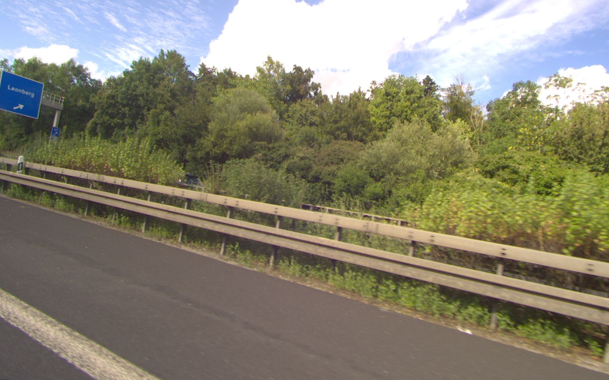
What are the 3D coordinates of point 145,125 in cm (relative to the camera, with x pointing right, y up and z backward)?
(-1732, 679, -4113)

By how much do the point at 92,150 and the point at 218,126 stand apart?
68.3 ft

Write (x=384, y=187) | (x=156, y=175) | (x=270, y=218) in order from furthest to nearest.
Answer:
(x=384, y=187) → (x=156, y=175) → (x=270, y=218)

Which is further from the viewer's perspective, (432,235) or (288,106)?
(288,106)

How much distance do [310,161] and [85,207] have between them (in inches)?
811

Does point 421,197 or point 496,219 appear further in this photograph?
point 421,197

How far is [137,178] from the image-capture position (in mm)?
10149

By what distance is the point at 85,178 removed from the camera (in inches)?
422

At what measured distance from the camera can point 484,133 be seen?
40425mm

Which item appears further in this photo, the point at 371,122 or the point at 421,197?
the point at 371,122

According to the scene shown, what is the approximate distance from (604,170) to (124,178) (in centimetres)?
2853

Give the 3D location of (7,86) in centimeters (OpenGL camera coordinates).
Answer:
(-3150, 1061, -4018)

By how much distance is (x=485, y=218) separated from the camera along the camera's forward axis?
216 inches

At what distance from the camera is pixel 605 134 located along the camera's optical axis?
23.0 m

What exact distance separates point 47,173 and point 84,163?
2047 mm

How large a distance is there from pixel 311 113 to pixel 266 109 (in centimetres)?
2444

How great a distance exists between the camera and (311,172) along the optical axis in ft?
93.8

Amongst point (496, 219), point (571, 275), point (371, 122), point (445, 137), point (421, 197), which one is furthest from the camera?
point (371, 122)

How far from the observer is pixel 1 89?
1569 inches

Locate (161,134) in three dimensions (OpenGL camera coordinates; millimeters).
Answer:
(-14600, 5455, -38507)

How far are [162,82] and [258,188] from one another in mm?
40698

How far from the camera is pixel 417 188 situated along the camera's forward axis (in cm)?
2453

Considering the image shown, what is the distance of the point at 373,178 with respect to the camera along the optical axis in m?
26.9
